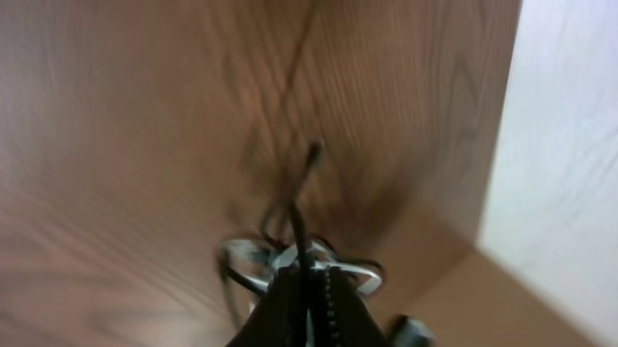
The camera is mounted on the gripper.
camera to the spot at pixel (x=542, y=316) distance pls
=> 76.1 cm.
From the camera's point of view, is the spot at pixel (x=157, y=182) more than 60 cm away?
=> No.
In this picture, how far from the camera is the spot at pixel (x=346, y=38)?
=> 26.9 cm.
Need depth of the spot at pixel (x=506, y=174) from the camera.
=> 59.3 cm.
Not the pixel distance, the real one: how far is the spot at pixel (x=542, y=316) from the spot at pixel (x=506, y=174)?
=> 43.3 cm.
How far from the camera would you say the spot at pixel (x=185, y=209) is?
=> 27.8 cm.
distance the spot at pixel (x=185, y=209) and the spot at pixel (x=346, y=38)
=> 20.6 cm.
